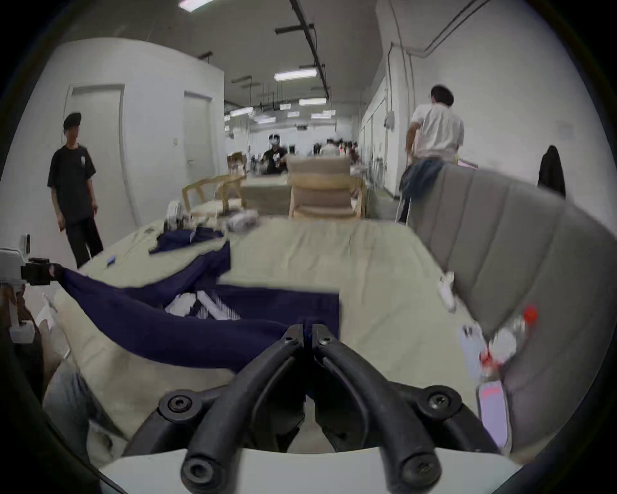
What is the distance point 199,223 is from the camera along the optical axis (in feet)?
3.37

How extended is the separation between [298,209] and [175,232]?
0.84 m

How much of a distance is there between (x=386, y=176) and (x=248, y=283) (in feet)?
14.03

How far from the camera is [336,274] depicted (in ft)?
1.81

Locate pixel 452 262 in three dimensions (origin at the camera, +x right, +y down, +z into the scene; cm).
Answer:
(47.5, 4.8, 48.2)

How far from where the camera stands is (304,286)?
50.7cm

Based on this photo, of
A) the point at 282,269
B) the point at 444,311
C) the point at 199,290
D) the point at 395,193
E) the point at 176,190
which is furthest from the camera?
the point at 395,193

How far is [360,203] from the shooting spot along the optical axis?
1198mm

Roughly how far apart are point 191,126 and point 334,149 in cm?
334.5

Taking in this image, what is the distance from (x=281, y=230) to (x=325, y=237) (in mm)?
220

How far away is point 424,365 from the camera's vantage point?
0.881ft

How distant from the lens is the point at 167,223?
928 millimetres

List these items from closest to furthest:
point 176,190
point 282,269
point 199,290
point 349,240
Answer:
point 199,290
point 282,269
point 349,240
point 176,190

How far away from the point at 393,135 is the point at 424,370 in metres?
4.05

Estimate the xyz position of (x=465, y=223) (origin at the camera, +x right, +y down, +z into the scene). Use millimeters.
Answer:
(471, -74, 415)

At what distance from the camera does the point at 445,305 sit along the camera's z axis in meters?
0.40

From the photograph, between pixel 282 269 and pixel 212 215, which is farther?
pixel 212 215

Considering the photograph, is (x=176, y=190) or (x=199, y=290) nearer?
(x=199, y=290)

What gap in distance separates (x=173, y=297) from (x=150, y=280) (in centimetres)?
23.1

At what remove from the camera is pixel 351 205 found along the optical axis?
120.3cm

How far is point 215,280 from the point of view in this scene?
0.53 metres

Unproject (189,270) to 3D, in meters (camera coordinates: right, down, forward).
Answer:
(-0.400, 0.077, 0.527)

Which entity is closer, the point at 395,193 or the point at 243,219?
the point at 243,219
